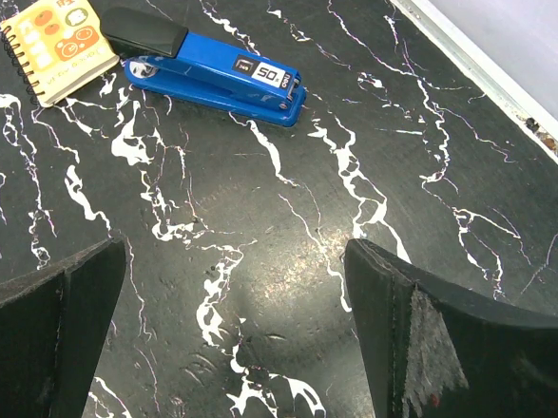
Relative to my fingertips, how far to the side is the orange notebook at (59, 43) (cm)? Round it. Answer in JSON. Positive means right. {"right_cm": -16}
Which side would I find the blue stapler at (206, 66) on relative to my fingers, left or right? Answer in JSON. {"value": "left"}
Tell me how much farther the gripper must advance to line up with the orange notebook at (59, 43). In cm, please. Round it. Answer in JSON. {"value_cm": 23}
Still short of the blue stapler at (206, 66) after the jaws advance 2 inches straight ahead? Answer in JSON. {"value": true}
